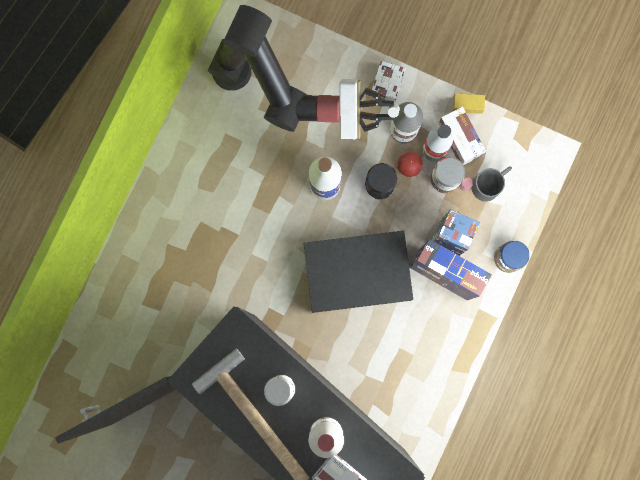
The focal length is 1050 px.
The camera is separated from the box at x=463, y=136 by 2.6 meters.
Relative to the camera, the mug at x=489, y=184 sits at a depth of 2.6 meters.
From the viewpoint of this photo, the bottle at x=326, y=437 is 1.9 meters away.
distance from the mug at x=489, y=184 to the surface at x=431, y=373 is roughly 0.5 meters
The camera is separated from the hammer at x=248, y=410 by 2.0 meters.
Of the surface at x=153, y=358 and the surface at x=558, y=417, the one with the larger depth is the surface at x=558, y=417.
